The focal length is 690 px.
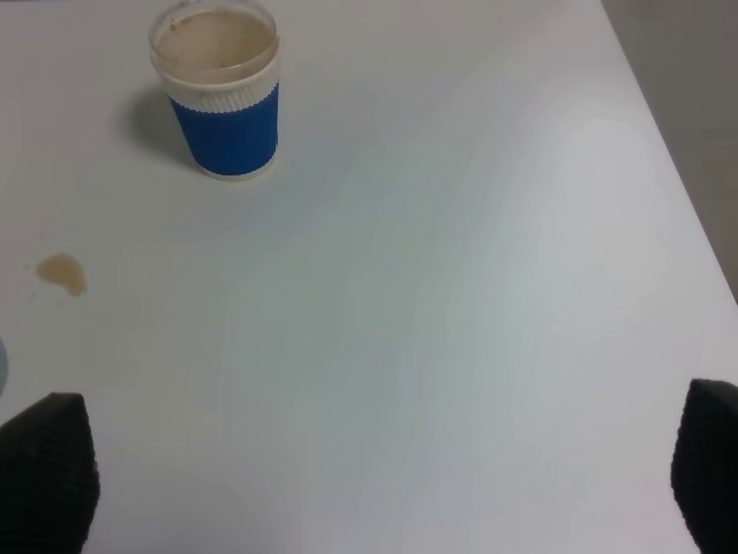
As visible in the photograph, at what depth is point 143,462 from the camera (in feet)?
1.12

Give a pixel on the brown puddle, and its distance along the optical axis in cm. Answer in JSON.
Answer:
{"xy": [61, 274], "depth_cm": 41.0}

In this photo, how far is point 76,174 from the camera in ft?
1.51

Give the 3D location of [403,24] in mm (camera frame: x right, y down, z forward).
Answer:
(30, -211, 576)

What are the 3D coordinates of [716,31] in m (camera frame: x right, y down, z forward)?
(0.371, -0.264, 0.742)

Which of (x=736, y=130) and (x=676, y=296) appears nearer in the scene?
(x=676, y=296)

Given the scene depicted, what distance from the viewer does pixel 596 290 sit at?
1.351 ft

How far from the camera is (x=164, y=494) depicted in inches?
13.04

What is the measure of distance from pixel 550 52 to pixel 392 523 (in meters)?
0.40

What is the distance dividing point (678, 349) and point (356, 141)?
24.6 centimetres

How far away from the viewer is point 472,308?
402 millimetres

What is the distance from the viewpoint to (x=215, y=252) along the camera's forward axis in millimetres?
424

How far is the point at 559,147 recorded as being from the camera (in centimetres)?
48.8

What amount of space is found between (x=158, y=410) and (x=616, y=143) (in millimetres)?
352

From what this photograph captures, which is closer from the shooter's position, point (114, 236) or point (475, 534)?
point (475, 534)

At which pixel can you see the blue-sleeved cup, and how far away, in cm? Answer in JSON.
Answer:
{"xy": [220, 94], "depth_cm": 39.7}

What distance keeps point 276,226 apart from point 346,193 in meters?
0.05

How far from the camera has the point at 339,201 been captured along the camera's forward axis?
17.82 inches

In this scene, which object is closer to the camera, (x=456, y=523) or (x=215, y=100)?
(x=456, y=523)
